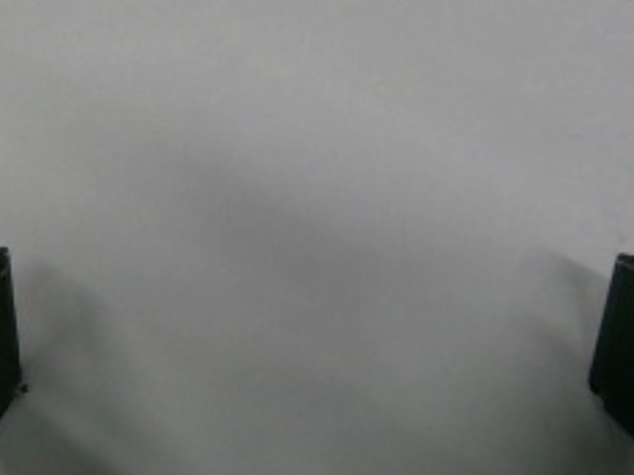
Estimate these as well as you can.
What is the direct line distance between the white table near (281, 61) and point (149, 130)? A rough figure will do.

From the white table near (281, 61) to point (149, 130) it is 3 cm.

For this image, determine the depth of the white table near (281, 61). A rough figure will do.

The white table near (281, 61) has a depth from the camera of 13 cm.

distance camera point (64, 275)
A rough figure will do.

From the viewpoint of this photo, point (64, 275) is 10 cm away.

